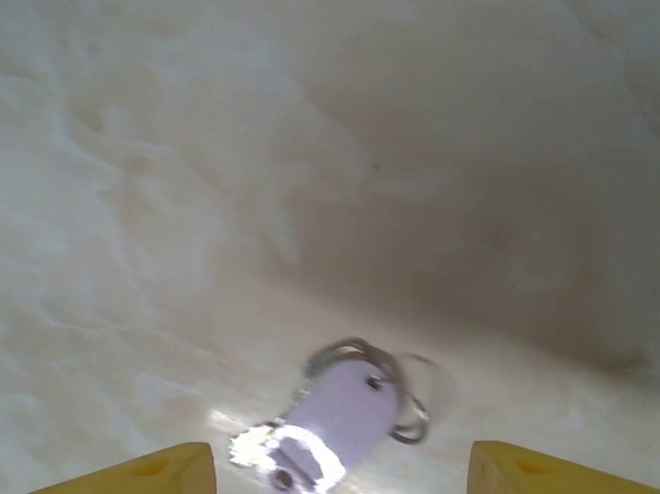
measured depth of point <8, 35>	0.160 meters
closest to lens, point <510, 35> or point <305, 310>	point <510, 35>
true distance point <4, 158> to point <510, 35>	0.153 meters
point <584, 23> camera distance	0.110 meters
